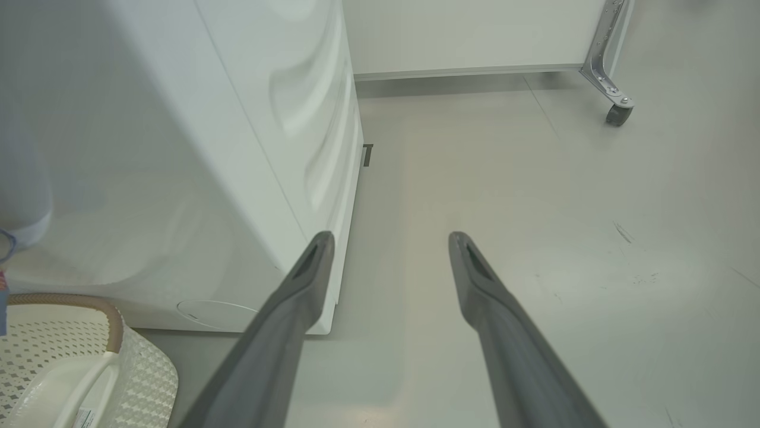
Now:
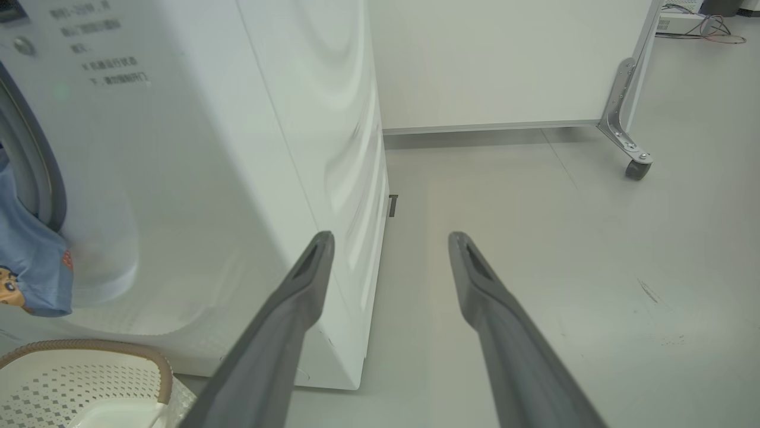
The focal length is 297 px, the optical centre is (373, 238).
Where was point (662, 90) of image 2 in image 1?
[648, 38]
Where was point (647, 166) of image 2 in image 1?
[628, 111]
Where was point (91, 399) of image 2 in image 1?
[51, 359]
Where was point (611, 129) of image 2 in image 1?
[594, 74]
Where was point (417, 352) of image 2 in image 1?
[390, 298]
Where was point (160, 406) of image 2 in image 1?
[109, 355]
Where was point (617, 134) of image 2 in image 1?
[600, 79]
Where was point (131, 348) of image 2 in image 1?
[77, 299]
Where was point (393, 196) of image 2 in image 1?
[367, 145]
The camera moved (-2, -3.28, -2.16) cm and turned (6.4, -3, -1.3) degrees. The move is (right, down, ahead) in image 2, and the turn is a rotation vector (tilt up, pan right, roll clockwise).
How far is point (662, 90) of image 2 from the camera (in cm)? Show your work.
In image 1: (648, 38)
Lens distortion: too large to triangulate
Depth by eye ≈ 102.9 cm
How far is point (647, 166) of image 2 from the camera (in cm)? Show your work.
In image 1: (628, 111)
Lens distortion: too large to triangulate
Depth by eye ≈ 62.9 cm
